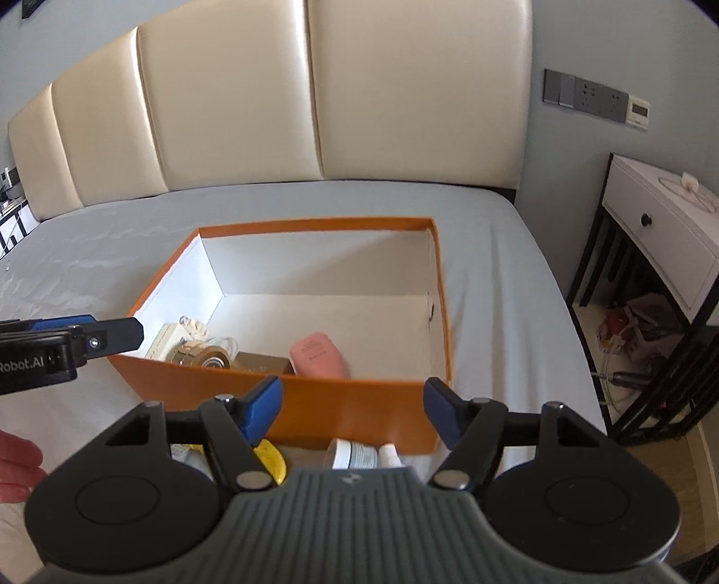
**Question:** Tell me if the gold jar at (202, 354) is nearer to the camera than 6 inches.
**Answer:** nope

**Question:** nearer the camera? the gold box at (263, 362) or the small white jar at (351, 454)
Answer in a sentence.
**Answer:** That's the small white jar.

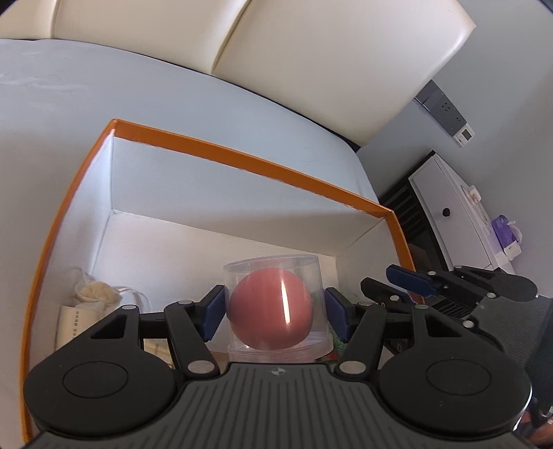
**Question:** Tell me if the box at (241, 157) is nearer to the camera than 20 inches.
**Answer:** yep

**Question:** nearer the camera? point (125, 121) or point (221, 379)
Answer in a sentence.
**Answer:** That's point (221, 379).

